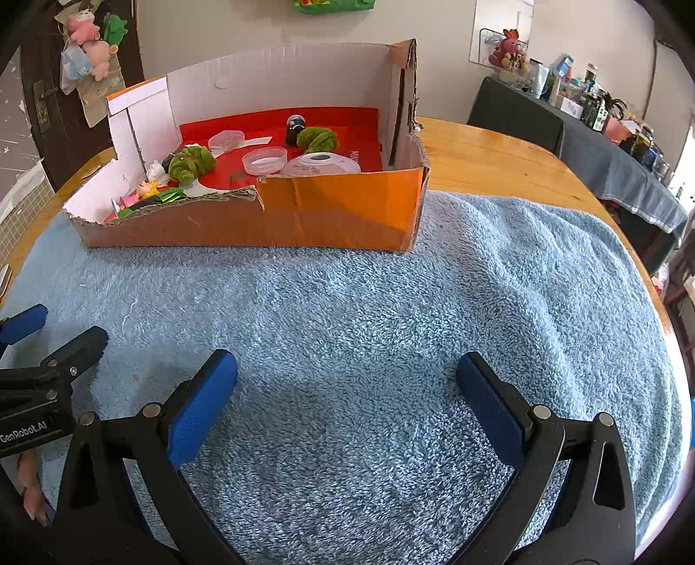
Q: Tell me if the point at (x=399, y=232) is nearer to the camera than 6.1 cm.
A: No
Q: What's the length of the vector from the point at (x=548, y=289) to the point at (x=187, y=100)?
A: Roughly 40 cm in a straight line.
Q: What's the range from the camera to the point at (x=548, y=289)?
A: Looks like 13 cm.
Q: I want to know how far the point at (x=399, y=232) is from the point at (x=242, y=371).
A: I get 10 cm.
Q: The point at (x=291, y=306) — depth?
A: About 13 cm from the camera.
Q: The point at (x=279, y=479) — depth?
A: Maybe 8 cm.
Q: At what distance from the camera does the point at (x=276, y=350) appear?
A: About 11 cm.
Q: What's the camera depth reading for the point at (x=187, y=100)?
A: The point at (x=187, y=100) sits about 23 cm away.
